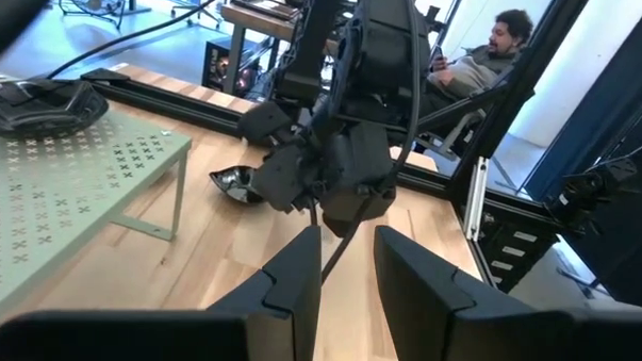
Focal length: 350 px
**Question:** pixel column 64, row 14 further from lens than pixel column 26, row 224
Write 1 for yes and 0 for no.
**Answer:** 1

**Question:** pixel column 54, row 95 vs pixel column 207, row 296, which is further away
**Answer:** Pixel column 207, row 296

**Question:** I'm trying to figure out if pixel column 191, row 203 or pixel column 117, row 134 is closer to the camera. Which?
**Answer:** Pixel column 117, row 134

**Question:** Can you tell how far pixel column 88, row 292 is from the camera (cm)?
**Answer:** About 32 cm

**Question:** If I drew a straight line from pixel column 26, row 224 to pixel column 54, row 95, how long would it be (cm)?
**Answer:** About 13 cm

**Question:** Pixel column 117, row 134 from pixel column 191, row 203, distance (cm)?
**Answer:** About 17 cm

